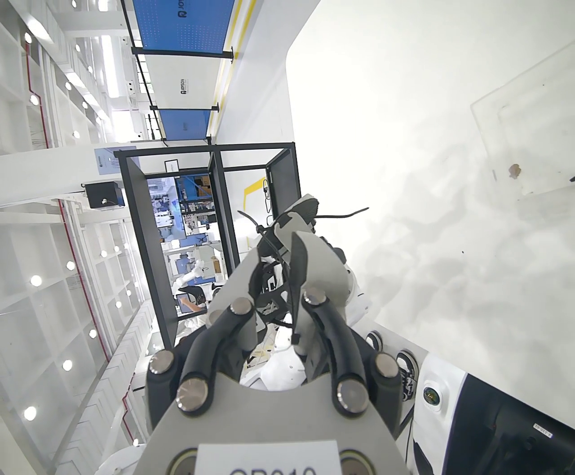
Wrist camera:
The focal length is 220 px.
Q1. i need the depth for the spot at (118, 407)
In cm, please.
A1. About 343.7 cm

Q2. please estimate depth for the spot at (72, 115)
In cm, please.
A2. About 357.8 cm

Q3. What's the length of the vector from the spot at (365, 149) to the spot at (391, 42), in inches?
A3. About 5.7 in

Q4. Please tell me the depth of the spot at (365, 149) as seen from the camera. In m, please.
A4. About 0.349 m

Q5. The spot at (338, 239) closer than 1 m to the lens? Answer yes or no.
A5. Yes

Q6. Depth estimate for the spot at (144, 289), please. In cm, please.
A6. About 489.4 cm

